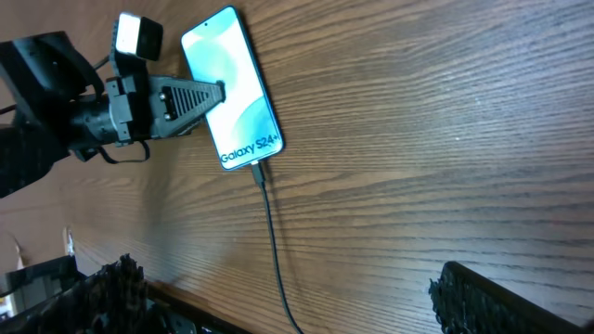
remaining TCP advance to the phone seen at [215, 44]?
10.4 in
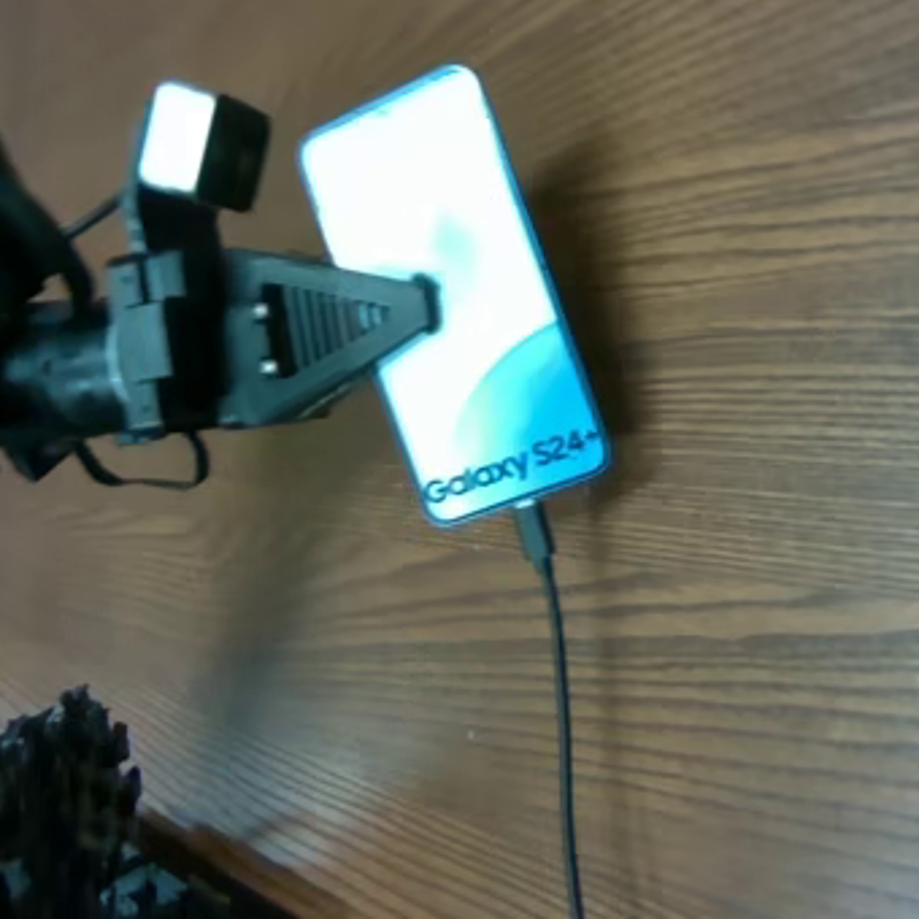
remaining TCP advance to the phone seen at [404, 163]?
10.2 in
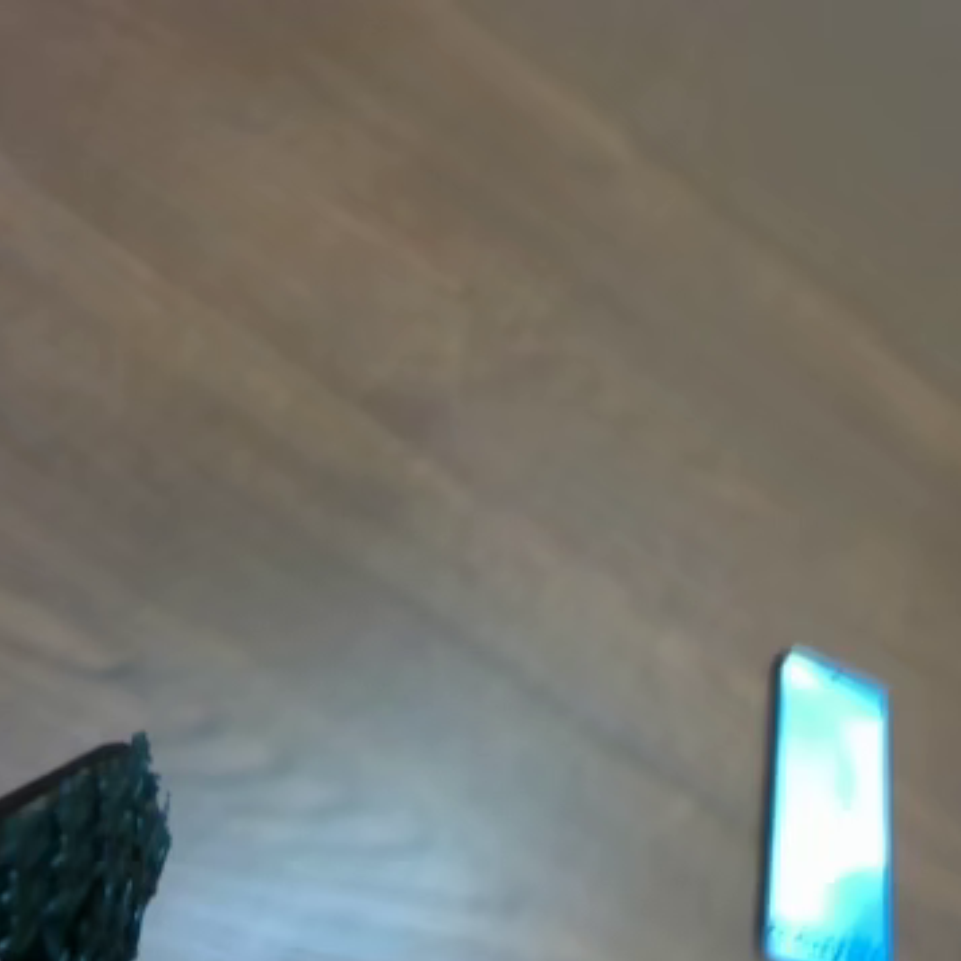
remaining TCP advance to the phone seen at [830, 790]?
10.6 in
